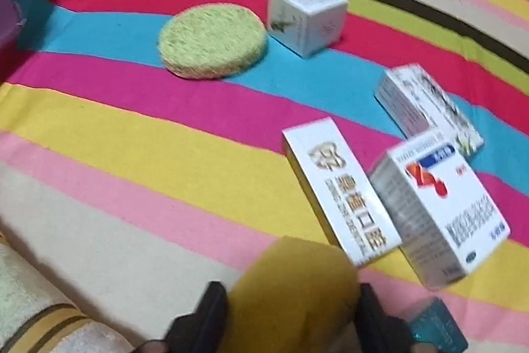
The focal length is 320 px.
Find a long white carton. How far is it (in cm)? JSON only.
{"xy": [355, 221], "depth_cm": 14.9}
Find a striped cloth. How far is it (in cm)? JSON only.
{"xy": [141, 184], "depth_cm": 16.1}
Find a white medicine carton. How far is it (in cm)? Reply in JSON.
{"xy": [449, 223], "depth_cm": 12.8}
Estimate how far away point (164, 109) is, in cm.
18.2
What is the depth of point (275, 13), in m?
0.193
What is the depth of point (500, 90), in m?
0.229
